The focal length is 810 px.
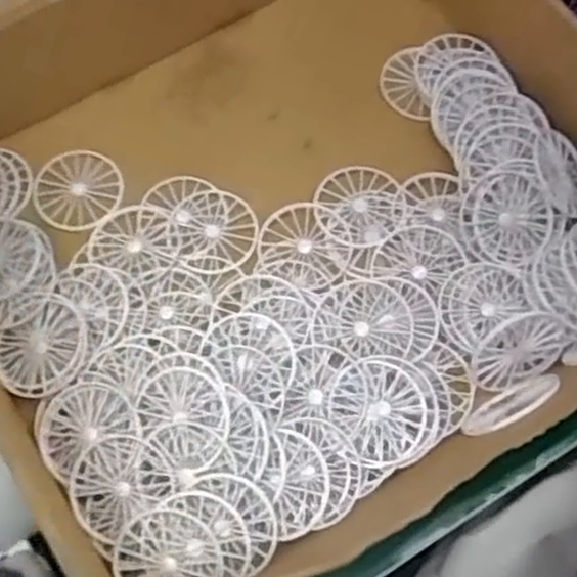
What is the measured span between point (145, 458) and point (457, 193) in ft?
0.727

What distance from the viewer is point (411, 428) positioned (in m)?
0.390

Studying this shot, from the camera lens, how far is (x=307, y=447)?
1.271ft

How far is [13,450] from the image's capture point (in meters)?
0.395

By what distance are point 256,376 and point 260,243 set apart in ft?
0.269

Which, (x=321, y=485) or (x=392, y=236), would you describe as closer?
(x=321, y=485)

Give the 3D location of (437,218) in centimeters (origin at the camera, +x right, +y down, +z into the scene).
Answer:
(8.2, -3.9, 45.1)

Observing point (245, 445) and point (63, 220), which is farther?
point (63, 220)

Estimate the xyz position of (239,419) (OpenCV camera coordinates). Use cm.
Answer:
(-2.3, 6.3, 38.8)

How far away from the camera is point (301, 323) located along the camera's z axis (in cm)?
41.9

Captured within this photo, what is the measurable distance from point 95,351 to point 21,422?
5.1cm

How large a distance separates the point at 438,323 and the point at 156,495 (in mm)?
165

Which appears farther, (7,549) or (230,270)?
(230,270)

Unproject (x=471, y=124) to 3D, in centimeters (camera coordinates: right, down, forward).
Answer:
(10.2, -9.2, 45.5)

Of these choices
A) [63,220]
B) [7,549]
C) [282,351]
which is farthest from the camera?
[63,220]

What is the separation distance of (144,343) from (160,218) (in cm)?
7.7

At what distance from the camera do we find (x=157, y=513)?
0.376 metres

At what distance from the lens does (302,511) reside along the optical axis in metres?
0.381

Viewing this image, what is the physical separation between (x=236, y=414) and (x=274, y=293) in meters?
0.072

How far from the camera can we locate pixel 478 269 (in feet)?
1.413

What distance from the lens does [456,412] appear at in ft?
1.351

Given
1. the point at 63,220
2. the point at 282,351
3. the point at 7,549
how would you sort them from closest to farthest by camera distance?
the point at 7,549
the point at 282,351
the point at 63,220

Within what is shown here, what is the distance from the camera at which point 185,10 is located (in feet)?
1.565
